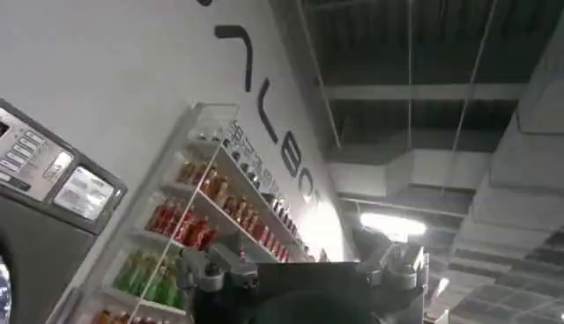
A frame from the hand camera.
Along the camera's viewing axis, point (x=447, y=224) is 616 cm out.
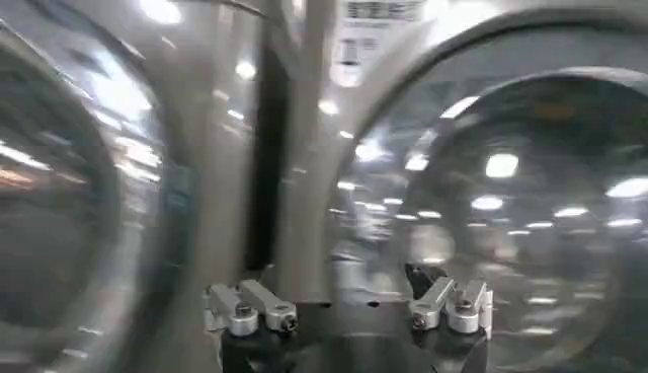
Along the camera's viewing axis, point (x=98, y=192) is 45 cm out.
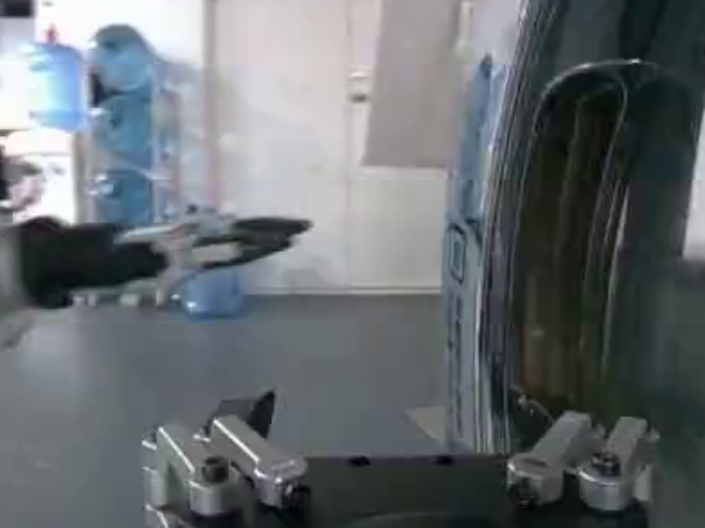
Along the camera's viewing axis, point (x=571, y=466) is 14 cm out.
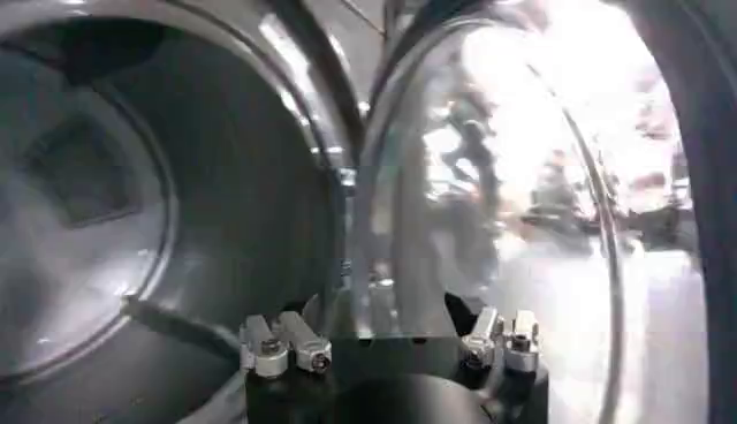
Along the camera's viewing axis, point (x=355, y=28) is 50 cm out.
